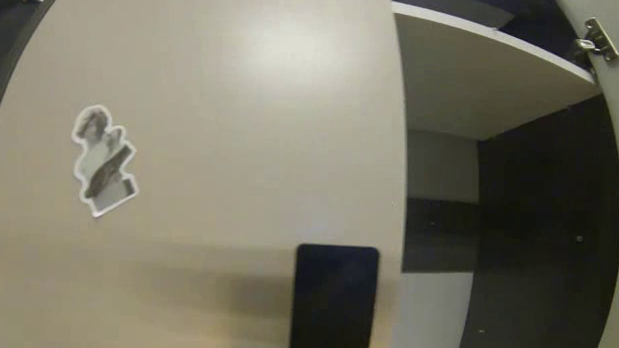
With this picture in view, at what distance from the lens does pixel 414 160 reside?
0.44 m

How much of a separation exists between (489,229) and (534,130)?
17.0 centimetres

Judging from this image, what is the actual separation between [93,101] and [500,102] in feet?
1.14

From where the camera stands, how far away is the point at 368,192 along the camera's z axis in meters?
0.14

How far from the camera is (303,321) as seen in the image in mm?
100

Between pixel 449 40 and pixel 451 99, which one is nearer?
pixel 449 40

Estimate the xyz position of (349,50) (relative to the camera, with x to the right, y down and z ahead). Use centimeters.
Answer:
(2.0, -7.1, 15.0)

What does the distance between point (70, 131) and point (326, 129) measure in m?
0.13

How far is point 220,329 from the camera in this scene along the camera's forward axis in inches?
4.61

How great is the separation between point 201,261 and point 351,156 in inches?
3.19

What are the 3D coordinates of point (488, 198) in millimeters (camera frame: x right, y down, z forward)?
(256, 29, 408)

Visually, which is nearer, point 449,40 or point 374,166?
point 374,166

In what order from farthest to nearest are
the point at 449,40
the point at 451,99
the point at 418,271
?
the point at 418,271 > the point at 451,99 > the point at 449,40

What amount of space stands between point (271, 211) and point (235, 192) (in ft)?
0.06

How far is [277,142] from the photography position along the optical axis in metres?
0.14

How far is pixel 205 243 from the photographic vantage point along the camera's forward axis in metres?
0.12

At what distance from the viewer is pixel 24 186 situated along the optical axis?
119mm

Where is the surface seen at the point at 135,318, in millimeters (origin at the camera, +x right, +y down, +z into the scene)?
(-78, 70, 114)

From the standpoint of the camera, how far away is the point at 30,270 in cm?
11.1

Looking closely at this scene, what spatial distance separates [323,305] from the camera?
101 millimetres

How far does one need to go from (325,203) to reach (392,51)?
3.80 inches

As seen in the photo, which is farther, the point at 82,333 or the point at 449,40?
the point at 449,40

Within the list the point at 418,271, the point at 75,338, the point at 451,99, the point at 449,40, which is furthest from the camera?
the point at 418,271
